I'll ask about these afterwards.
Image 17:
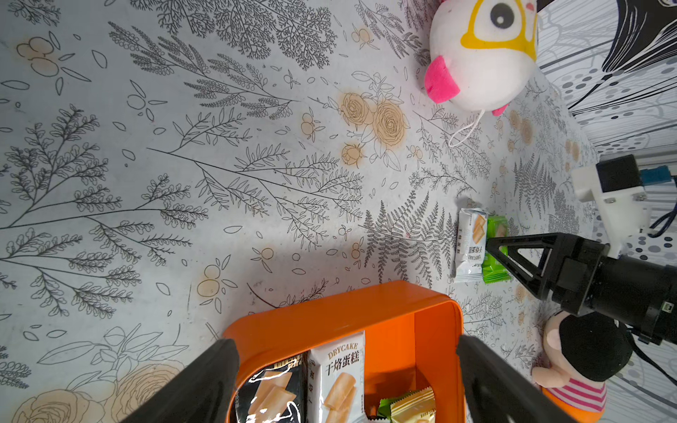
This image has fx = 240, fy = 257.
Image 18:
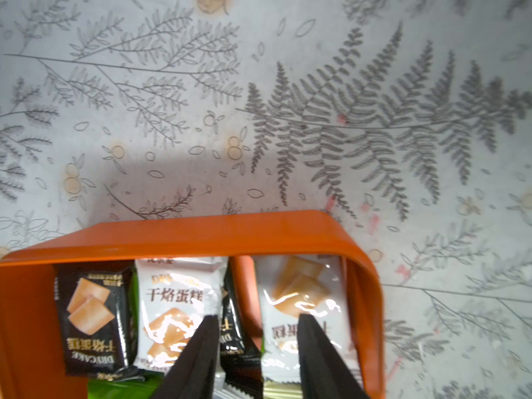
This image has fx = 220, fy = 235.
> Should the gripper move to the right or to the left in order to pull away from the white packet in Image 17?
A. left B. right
A
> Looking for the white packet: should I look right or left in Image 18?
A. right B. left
B
